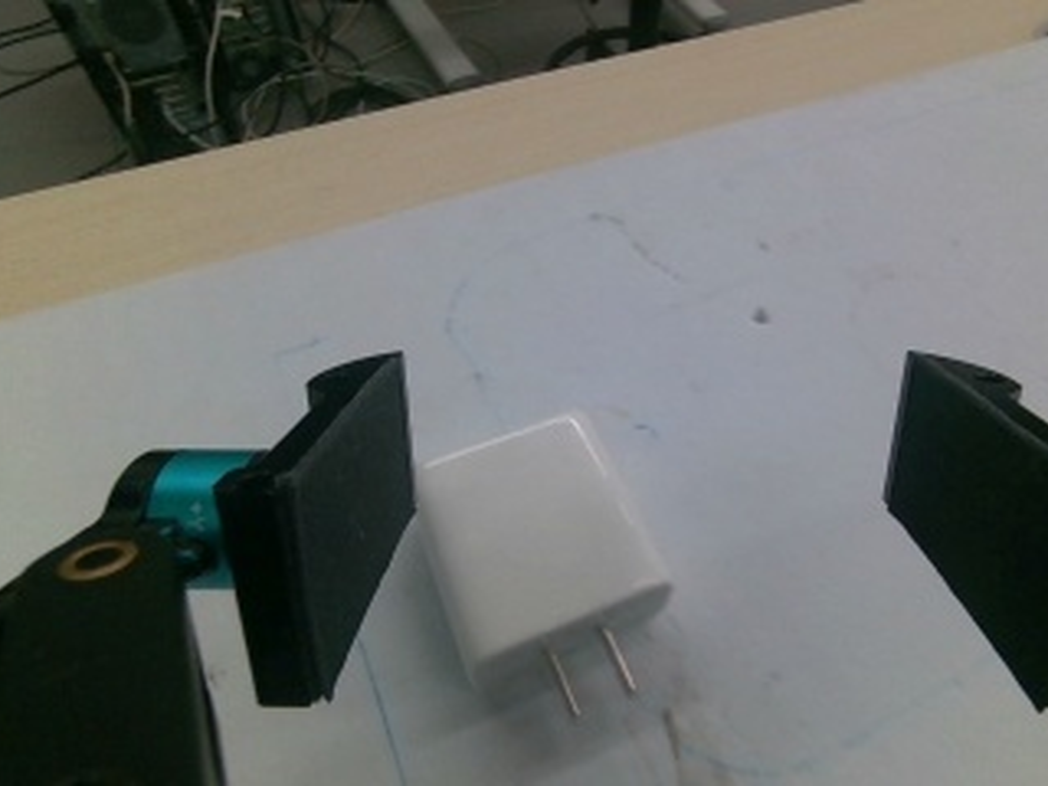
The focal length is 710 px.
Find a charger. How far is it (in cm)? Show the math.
Position in the image: (548, 571)
Edges: (447, 608), (645, 539)
Size in pixels = sqrt((645 - 447)^2 + (608 - 539)^2) = 210 px
Actual size ≈ 4.4 cm
Distance = focal length * actual size / size in pixels = 710 * 4.4 / 210 = 14.9 cm
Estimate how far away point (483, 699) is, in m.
0.16
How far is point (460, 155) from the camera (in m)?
0.26
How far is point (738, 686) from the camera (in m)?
0.16
